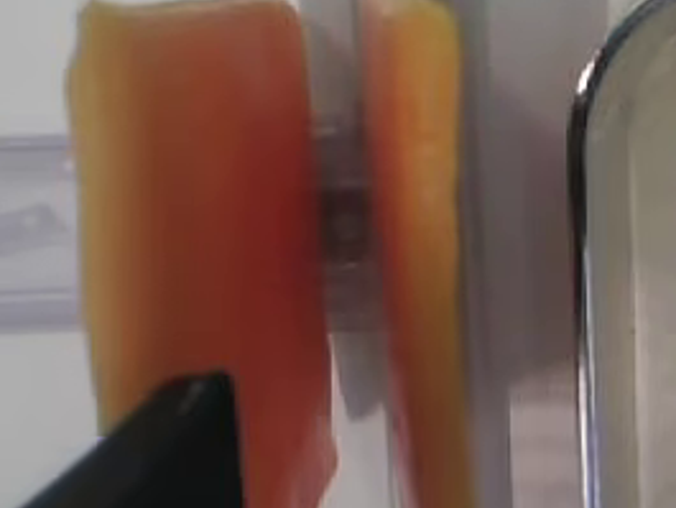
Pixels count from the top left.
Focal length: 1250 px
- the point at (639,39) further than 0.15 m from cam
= yes
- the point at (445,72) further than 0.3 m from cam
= no
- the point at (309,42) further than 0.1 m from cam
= yes
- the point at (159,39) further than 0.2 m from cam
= no
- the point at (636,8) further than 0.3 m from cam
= no
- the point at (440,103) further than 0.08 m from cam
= yes
